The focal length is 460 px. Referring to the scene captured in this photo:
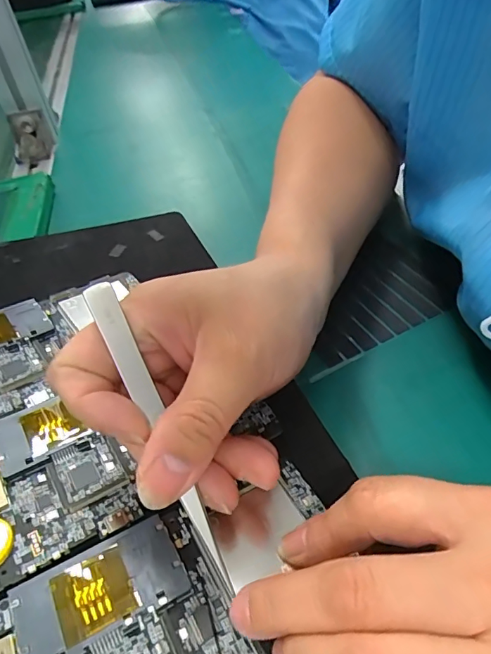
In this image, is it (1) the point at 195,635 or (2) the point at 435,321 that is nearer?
(1) the point at 195,635

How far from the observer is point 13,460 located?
19.7 centimetres

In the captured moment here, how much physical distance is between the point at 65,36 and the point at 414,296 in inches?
33.04

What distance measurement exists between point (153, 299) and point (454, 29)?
19.9 cm

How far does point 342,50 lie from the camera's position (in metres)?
0.301

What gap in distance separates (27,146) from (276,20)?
0.781 m

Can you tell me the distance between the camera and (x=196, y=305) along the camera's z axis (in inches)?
6.89

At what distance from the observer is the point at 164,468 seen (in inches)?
5.97

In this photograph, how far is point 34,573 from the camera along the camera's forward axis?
0.168 meters

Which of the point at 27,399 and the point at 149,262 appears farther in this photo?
the point at 149,262

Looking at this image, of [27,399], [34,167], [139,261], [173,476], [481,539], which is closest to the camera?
[481,539]

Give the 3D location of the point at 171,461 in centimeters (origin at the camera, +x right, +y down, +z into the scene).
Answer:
(-2.4, 4.5, 15.2)

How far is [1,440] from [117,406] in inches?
3.16

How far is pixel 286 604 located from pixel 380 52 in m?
0.293

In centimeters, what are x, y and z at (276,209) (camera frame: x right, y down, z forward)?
(1.7, -6.7, 26.2)

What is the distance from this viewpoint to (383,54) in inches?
10.85

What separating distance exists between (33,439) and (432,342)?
0.215 meters

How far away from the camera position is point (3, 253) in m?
0.316

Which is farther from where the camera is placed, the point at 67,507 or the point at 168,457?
the point at 67,507

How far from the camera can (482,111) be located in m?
0.233

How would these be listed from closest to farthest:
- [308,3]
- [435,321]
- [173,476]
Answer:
[173,476] → [435,321] → [308,3]

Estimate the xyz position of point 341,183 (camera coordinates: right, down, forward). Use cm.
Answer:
(5.4, -8.1, 26.1)

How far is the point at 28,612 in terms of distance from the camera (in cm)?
15.7
